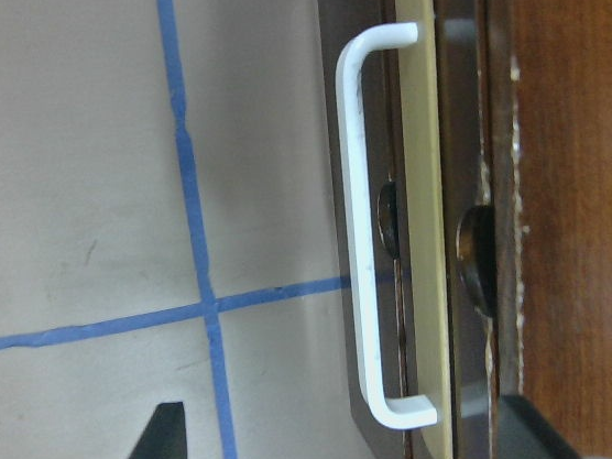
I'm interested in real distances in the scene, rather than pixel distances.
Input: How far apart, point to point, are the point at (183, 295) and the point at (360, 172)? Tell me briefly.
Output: Just about 19 centimeters.
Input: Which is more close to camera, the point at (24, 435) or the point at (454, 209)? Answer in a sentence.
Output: The nearer one is the point at (454, 209).
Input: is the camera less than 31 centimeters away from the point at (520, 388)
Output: Yes.
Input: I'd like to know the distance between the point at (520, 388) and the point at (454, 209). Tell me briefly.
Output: ~6 centimeters
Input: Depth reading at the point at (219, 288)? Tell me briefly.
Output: Close to 35 centimeters.
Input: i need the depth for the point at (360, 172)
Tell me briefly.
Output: 21 centimeters.
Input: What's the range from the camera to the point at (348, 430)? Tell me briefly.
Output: Estimated at 39 centimeters.
